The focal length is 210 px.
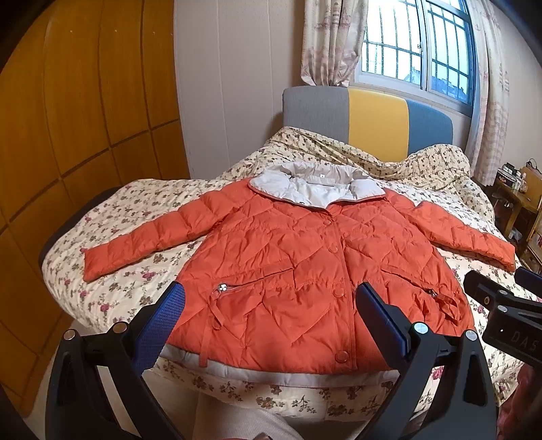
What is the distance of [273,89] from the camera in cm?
127.9

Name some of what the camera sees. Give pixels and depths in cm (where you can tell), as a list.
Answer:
- bed (112, 216): 56.5 cm
- headboard (372, 118): 98.4 cm
- orange quilted jacket (288, 264): 34.6 cm
- wooden wardrobe (68, 118)

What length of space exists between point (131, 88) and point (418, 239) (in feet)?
5.445

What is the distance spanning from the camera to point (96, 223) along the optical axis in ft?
1.745

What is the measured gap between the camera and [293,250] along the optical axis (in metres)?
0.367

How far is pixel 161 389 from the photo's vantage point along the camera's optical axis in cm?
19.9

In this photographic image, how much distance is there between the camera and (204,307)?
0.899 feet

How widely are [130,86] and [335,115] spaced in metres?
1.332

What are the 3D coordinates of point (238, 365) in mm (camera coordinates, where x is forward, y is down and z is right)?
(215, 171, -40)

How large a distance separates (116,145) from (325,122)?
1.277 meters

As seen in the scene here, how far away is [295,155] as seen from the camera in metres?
1.119

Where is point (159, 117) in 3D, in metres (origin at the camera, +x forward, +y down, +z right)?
(1.291, -0.839, -0.865)

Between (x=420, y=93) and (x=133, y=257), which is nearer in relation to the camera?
(x=133, y=257)

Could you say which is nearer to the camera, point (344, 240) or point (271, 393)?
point (271, 393)

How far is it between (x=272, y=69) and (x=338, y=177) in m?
1.113

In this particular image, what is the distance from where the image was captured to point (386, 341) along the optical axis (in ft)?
0.232

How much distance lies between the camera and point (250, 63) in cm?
117.7

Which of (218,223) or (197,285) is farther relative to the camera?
(218,223)
